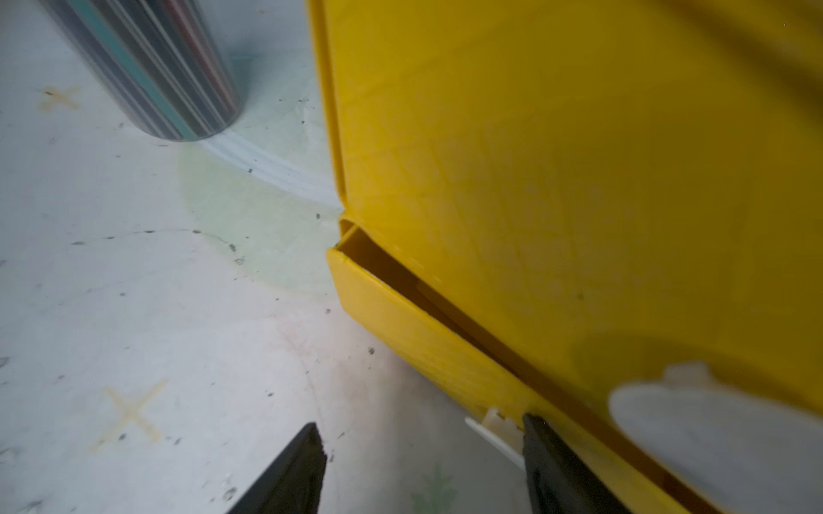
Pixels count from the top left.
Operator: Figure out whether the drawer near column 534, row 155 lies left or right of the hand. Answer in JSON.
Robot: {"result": "right"}
